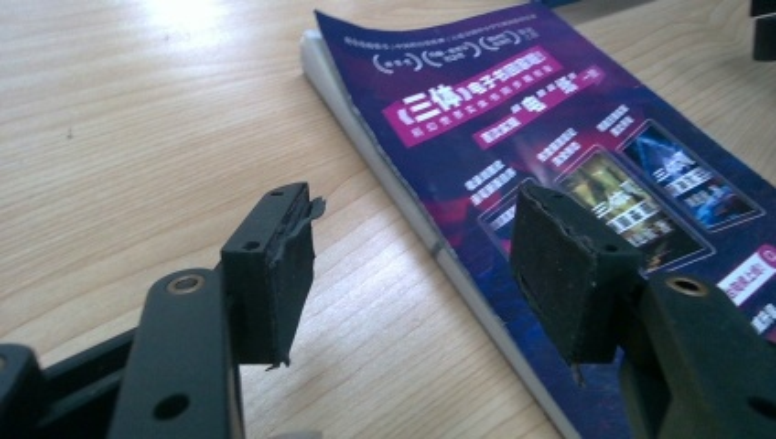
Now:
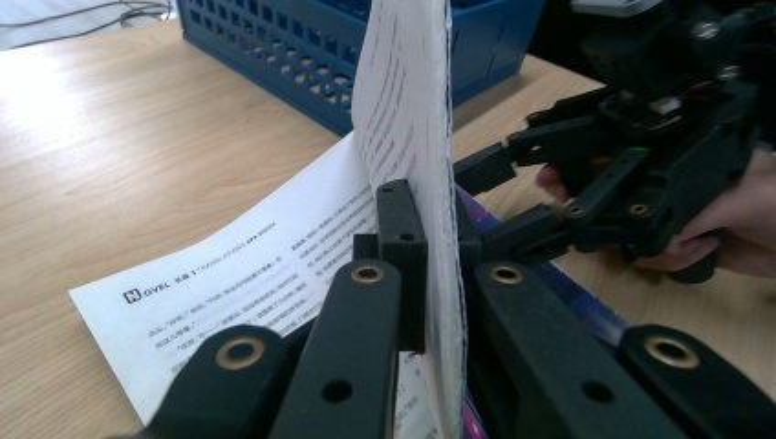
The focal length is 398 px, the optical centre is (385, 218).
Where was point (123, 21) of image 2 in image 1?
out of view
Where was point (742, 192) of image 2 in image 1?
out of view
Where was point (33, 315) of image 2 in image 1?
[263, 65]
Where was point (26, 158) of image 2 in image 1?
out of view
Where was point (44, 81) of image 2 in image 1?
out of view
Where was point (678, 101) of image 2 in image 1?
out of view
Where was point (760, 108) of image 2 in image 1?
out of view
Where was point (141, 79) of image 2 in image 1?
out of view
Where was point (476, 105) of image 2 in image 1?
out of view
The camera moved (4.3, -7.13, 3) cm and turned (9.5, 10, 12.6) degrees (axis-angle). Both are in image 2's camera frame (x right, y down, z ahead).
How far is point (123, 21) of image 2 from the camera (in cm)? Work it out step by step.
Match in image 1: out of view, so can't triangulate
Depth ≈ 169.5 cm
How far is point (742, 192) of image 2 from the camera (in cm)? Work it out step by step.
Match in image 1: out of view, so can't triangulate
Depth ≈ 17.4 cm
